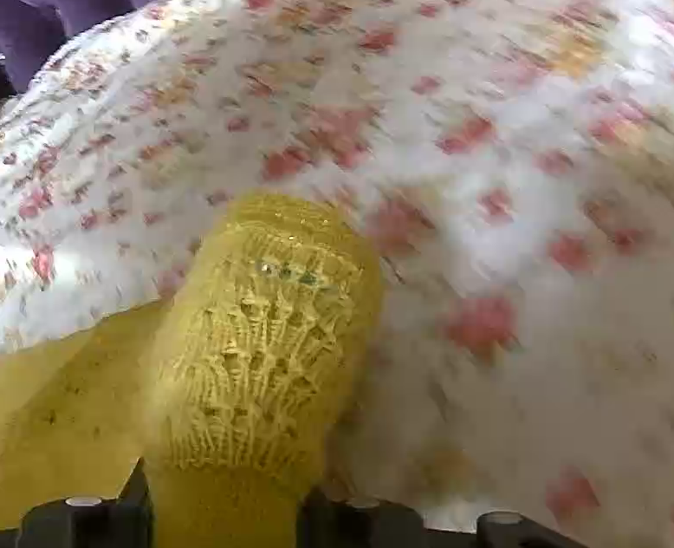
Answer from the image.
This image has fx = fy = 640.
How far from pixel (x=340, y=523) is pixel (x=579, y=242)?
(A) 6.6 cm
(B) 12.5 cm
(B)
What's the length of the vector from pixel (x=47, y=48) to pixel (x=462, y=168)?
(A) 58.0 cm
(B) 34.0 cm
(A)
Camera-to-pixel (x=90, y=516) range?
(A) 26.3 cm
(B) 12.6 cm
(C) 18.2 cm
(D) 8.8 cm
(D)
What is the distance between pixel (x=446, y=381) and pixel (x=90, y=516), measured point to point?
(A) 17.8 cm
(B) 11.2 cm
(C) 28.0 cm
(B)
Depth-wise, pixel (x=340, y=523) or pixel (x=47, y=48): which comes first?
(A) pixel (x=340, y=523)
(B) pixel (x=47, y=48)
(A)
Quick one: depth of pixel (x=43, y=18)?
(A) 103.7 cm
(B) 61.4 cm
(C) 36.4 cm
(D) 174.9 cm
(B)
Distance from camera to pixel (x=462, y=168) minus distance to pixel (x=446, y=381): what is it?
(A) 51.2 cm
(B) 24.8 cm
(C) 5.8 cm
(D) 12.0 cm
(C)
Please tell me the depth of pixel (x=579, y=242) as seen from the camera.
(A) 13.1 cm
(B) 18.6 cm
(B)
